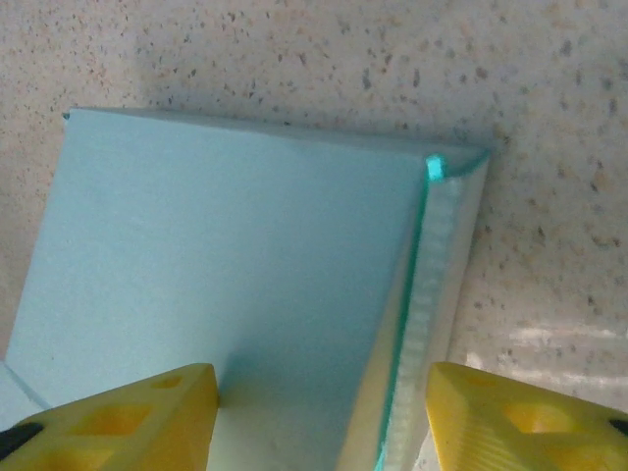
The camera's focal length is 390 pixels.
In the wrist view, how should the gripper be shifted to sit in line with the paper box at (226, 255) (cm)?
Left: 2.5 cm / up: 2.3 cm.
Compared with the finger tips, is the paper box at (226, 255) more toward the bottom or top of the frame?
Top.
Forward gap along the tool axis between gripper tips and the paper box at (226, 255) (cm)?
2.2 cm.
